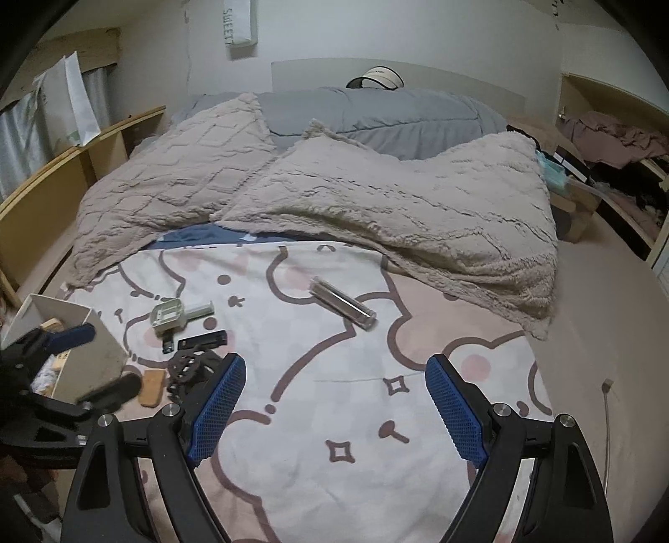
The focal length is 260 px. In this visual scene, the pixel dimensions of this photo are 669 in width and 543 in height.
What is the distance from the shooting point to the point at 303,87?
82.1cm

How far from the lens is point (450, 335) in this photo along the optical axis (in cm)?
32.6

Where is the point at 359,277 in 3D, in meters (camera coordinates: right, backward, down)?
(0.036, -0.397, -0.016)

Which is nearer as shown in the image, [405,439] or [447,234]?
[405,439]

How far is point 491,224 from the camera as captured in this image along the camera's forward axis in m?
0.346

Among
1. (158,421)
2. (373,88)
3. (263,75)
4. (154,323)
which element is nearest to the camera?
(158,421)

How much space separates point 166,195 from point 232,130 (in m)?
0.256

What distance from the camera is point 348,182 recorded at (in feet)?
1.571

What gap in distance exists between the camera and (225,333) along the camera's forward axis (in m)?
0.330

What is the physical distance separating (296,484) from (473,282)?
36.3 cm

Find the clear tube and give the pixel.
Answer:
(343, 305)

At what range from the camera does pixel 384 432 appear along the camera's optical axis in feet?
0.793

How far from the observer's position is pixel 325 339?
33.1 cm

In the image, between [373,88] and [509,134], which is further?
[373,88]

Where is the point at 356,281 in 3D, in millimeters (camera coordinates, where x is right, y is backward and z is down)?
(30, -393, -10)

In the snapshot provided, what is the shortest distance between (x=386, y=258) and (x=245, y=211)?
29.6 cm

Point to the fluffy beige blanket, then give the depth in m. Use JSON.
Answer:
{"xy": [376, 209], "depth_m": 0.417}

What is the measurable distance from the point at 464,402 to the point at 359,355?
0.788ft

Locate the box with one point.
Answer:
[80,322]

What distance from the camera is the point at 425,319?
0.347 meters
